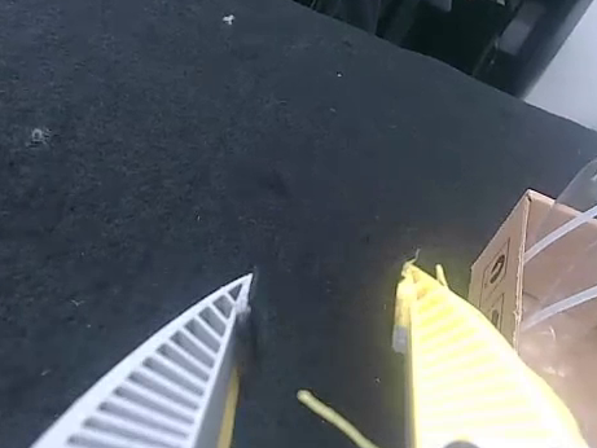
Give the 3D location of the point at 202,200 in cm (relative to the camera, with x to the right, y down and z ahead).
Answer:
(-4.0, -1.0, 25.0)

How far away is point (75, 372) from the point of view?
19.1 centimetres

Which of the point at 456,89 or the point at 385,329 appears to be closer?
the point at 385,329

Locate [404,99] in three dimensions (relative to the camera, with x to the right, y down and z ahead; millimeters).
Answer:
(63, -75, 347)

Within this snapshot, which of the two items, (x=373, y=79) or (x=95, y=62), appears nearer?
(x=95, y=62)

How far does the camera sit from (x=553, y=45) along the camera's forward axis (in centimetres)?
128.3

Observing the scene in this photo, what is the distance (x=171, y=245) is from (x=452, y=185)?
0.154m

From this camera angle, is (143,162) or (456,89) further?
(456,89)

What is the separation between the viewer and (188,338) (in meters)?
0.108

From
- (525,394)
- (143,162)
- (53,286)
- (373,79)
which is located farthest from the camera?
(373,79)

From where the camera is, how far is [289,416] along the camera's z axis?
0.202m

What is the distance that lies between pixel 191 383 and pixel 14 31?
247mm

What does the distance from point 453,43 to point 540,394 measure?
4.550 ft

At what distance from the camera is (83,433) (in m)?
0.086

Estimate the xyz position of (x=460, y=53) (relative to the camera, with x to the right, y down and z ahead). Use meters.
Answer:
(0.386, -0.406, 1.375)

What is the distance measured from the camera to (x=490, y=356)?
10.2cm

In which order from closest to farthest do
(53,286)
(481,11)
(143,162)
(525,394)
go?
(525,394) < (53,286) < (143,162) < (481,11)

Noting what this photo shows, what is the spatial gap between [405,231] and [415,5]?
44.6cm

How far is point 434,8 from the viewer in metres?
0.709

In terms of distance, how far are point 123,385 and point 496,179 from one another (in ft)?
0.889

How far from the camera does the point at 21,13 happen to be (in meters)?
0.291

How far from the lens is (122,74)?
0.284 metres

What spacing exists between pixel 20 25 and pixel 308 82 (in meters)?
0.146
